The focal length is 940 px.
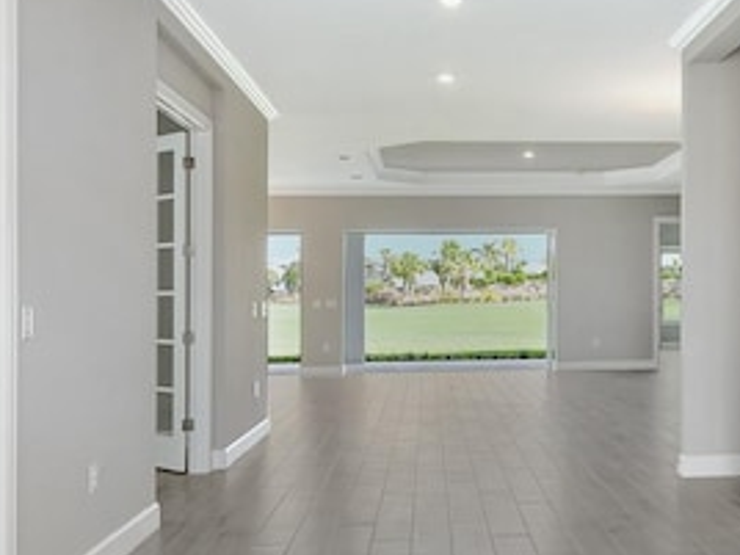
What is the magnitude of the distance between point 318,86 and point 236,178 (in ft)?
3.50

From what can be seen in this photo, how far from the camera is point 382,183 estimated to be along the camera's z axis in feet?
46.4

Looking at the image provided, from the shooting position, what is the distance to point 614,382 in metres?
12.1

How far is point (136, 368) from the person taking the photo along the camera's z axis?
4.60m

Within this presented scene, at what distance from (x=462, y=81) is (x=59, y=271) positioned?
4413 millimetres

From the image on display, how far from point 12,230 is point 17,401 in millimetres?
568

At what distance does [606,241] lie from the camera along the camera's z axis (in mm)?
14433

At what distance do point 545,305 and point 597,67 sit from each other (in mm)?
8771

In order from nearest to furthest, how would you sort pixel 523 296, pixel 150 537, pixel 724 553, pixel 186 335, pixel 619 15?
pixel 724 553
pixel 150 537
pixel 619 15
pixel 186 335
pixel 523 296

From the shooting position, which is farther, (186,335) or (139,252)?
(186,335)

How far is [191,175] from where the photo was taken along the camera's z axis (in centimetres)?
662

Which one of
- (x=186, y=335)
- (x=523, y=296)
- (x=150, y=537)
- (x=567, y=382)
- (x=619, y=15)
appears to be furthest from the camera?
(x=523, y=296)

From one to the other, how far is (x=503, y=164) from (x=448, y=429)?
5.36 m

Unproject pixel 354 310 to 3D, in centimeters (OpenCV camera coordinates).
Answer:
(-19, 54, 1519)

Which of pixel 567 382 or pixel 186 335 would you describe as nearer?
pixel 186 335

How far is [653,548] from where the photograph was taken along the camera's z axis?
4.13m

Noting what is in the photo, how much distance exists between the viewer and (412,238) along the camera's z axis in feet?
51.0

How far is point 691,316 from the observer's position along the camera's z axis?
559 centimetres

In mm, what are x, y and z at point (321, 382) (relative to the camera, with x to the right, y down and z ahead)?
(-618, 1462, 13195)

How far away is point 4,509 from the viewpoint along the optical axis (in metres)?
3.27

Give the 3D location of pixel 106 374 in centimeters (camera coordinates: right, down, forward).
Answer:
(-109, 42, 418)

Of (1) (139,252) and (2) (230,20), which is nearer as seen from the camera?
(1) (139,252)

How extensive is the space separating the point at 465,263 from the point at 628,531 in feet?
36.7
